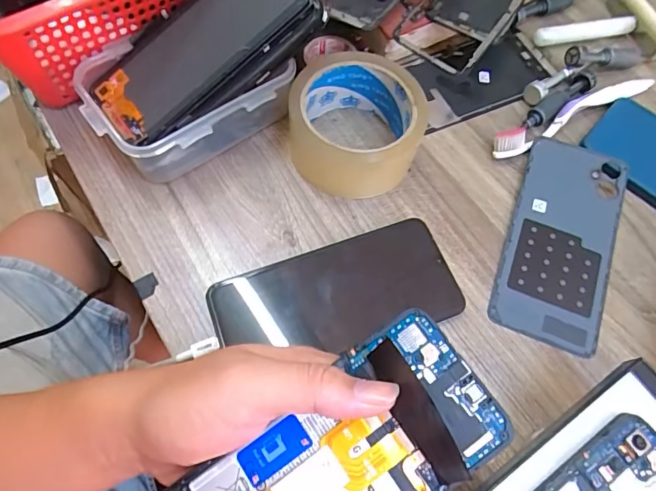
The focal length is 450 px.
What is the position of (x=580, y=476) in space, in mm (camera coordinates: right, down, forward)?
(126, 115, 223)

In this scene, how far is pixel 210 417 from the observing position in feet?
0.632

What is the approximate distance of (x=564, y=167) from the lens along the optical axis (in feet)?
1.151

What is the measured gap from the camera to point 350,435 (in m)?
0.205

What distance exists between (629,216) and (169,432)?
0.347 meters

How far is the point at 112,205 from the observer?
12.81 inches

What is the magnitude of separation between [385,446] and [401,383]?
0.032 metres

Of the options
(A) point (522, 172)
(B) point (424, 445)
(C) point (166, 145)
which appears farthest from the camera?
(A) point (522, 172)

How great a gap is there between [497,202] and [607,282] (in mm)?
94

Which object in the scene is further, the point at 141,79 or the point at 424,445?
the point at 141,79

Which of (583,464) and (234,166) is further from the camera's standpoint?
(234,166)

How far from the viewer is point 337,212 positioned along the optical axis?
33.4cm

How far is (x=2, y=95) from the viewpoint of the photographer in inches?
47.37

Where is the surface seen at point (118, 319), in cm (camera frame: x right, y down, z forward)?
(-24.9, 8.8, 53.2)

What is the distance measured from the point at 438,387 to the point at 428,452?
0.029 metres

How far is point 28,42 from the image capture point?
0.950ft

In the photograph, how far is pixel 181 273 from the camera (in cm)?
30.7

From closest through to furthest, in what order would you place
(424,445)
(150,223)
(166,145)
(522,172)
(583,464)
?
(424,445)
(583,464)
(166,145)
(150,223)
(522,172)

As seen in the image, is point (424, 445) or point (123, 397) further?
point (123, 397)

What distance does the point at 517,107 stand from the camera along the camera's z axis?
1.261 ft

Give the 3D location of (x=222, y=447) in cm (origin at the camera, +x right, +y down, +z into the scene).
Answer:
(-4.7, 8.9, 19.8)

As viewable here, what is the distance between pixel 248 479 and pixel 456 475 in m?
0.094

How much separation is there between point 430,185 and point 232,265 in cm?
16.2
